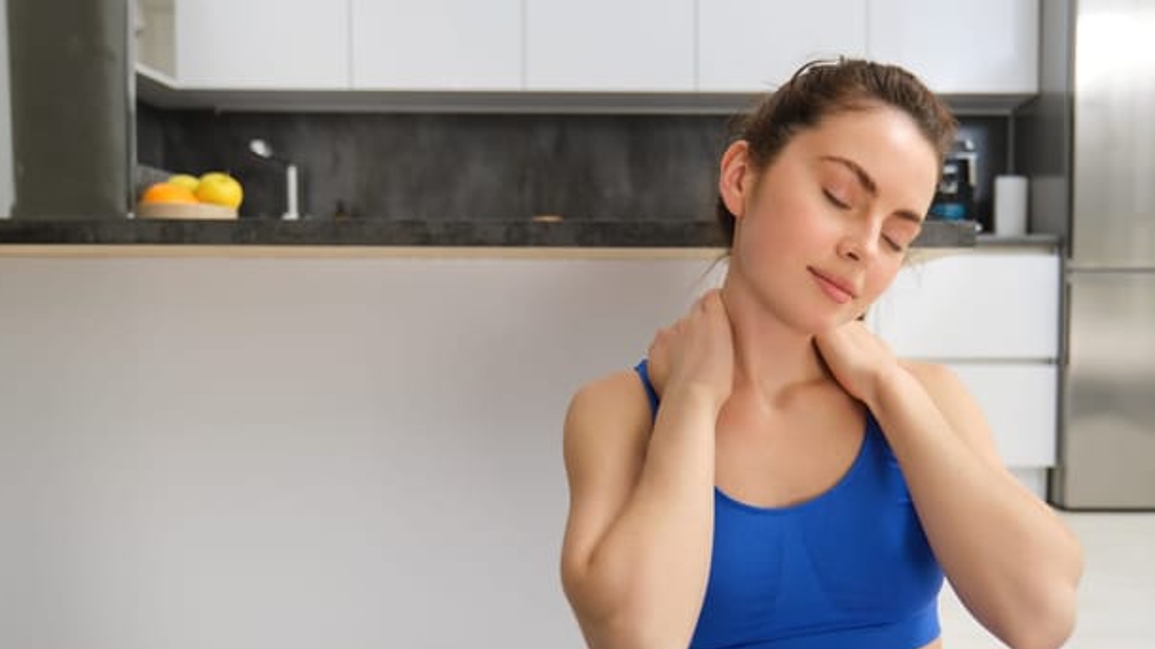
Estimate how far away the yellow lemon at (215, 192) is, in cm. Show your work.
Endpoints: (194, 191), (243, 191)
Actual size: about 8.4 cm
Size in pixels = 243 - 194 = 49 px
Focal length: about 1050 px
Depth = focal length * actual size / size in pixels = 1050 * 8.4 / 49 = 180.0 cm
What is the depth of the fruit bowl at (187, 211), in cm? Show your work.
Endpoints: (136, 211), (238, 211)
Actual size: about 16.4 cm
Size in pixels = 238 - 136 = 102 px
Depth = focal length * actual size / size in pixels = 1050 * 16.4 / 102 = 168.8 cm
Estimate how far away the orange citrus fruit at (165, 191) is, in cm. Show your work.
Endpoints: (139, 200), (198, 200)
Actual size: about 9.8 cm
Size in pixels = 198 - 139 = 59 px
Depth = focal length * actual size / size in pixels = 1050 * 9.8 / 59 = 174.4 cm
